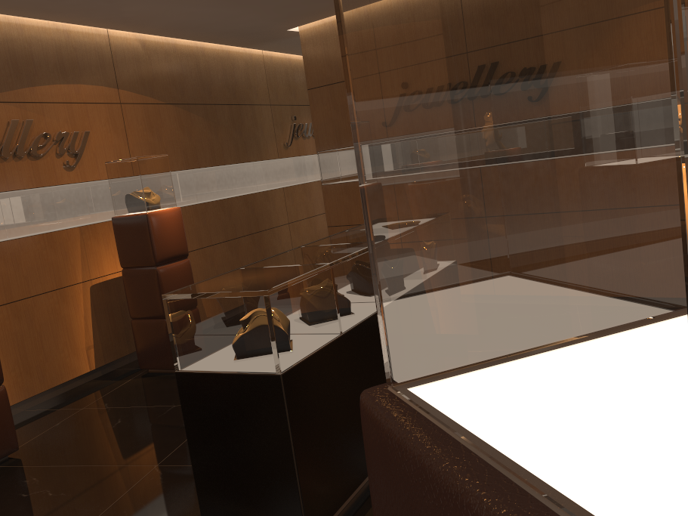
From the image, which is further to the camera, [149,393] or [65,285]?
[65,285]

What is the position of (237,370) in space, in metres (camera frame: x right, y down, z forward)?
(-0.48, 0.51, 3.03)

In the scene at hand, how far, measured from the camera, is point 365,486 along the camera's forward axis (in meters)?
3.58

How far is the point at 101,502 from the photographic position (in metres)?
3.85

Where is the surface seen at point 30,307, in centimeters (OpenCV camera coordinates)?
(-270, 42, 581)

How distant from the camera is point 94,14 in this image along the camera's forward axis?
237 inches

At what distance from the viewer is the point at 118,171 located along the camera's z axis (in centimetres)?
607

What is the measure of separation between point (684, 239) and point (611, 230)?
0.04m

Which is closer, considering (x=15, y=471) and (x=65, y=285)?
(x=15, y=471)

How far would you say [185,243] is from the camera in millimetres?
6378

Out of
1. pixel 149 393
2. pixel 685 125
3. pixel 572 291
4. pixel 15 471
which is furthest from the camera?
pixel 149 393

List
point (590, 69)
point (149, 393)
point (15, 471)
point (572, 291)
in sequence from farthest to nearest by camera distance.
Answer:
point (149, 393) > point (15, 471) > point (572, 291) > point (590, 69)

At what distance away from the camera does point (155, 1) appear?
5840 millimetres

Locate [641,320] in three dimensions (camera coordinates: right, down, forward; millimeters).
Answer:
(140, 29, 314)

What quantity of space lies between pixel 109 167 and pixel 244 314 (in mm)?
3743

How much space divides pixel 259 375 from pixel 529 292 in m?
2.66

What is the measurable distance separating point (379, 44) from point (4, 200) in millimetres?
5870

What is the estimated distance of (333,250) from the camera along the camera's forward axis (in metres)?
3.83

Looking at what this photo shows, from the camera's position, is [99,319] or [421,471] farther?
[99,319]

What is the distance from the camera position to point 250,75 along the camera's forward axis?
8.87 meters

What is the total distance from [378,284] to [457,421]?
0.54 feet

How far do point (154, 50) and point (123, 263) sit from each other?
255cm

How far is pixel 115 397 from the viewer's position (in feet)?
19.0
